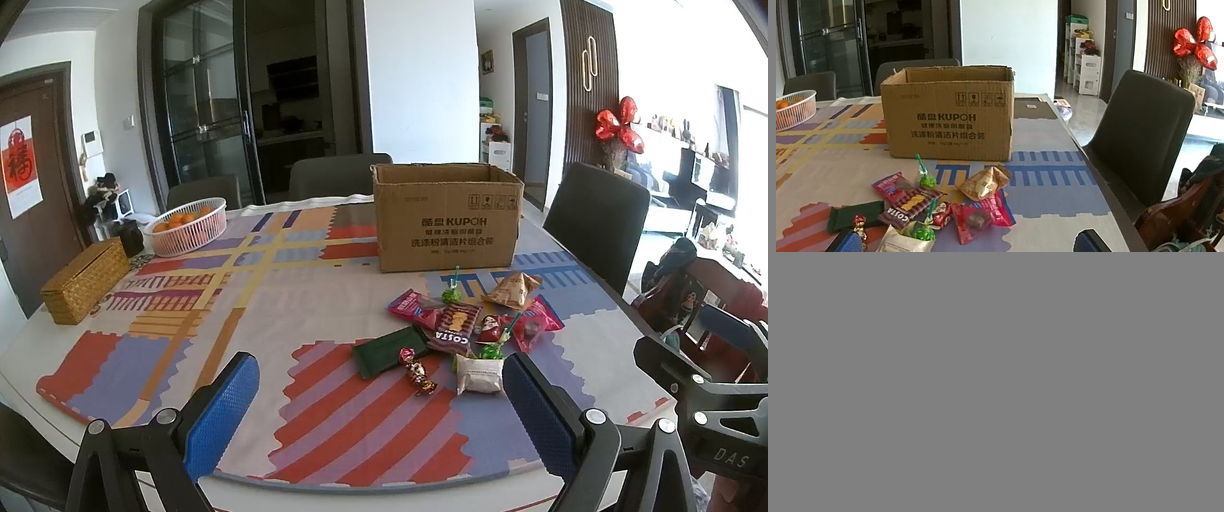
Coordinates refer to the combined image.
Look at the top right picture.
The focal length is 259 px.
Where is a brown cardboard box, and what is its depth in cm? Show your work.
Position in the image: (949, 125)
Edges: (883, 113), (1013, 113)
Size in the image = 1013 - 883 = 130 px
True size: about 23.0 cm
Distance = focal length * true size / size in the image = 259 * 23.0 / 130 = 45.8 cm
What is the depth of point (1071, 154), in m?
0.49
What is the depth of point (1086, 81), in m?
3.37
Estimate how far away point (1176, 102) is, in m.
0.55
